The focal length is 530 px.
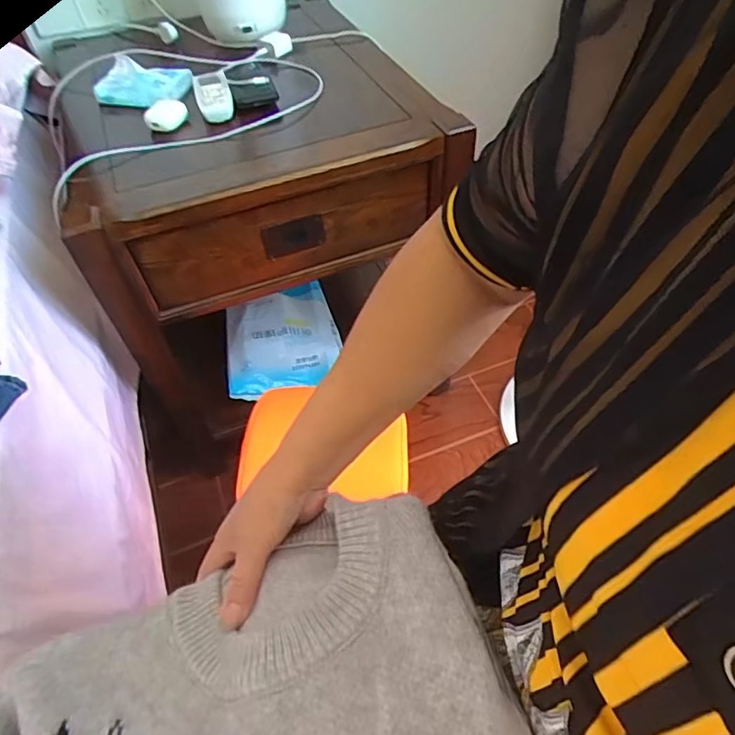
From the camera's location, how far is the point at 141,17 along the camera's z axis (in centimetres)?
112.2

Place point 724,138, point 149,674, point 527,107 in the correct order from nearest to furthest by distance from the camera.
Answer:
point 724,138 < point 527,107 < point 149,674

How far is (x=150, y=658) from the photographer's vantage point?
354 mm

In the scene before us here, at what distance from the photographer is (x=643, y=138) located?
7.33 inches

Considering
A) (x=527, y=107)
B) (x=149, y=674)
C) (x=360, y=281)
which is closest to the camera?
(x=527, y=107)

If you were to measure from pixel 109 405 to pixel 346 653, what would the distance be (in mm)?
572

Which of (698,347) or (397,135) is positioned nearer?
(698,347)

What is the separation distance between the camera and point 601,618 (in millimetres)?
202

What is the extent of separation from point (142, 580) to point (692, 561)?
1.972ft

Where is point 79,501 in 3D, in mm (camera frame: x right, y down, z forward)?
(-316, 147, 586)

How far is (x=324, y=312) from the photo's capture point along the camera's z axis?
3.966 ft

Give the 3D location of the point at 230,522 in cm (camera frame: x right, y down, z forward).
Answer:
(-10.4, 11.8, 40.6)

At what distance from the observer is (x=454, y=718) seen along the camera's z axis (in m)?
0.278

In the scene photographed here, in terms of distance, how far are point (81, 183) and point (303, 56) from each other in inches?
18.63

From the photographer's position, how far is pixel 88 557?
1.803 feet

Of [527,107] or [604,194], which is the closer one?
[604,194]

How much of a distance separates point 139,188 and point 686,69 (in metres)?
0.690

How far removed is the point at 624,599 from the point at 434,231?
26.7 cm

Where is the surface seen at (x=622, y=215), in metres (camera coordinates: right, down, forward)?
(0.095, -0.057, 0.199)

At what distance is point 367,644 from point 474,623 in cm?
6.3

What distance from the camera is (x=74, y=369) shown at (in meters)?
0.709

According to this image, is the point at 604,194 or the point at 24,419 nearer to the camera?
the point at 604,194

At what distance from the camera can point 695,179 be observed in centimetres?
16.7
